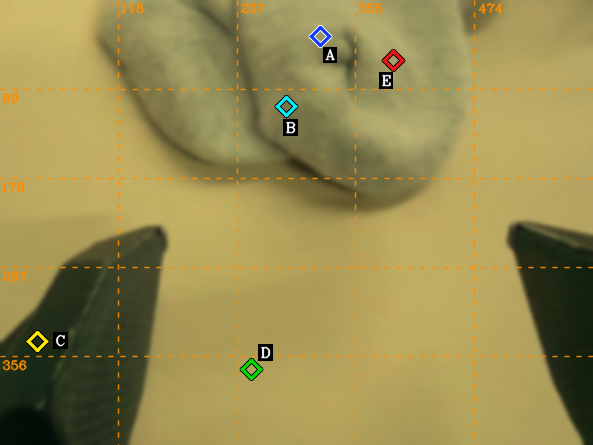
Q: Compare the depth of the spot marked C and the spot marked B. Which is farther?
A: The spot marked B lies farther out.
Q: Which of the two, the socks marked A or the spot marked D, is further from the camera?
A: That's the socks marked A.
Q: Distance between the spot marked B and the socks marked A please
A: About 28 millimeters, straight-line.
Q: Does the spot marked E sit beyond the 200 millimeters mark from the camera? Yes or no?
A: no
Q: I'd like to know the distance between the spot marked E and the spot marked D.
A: Around 96 millimeters.
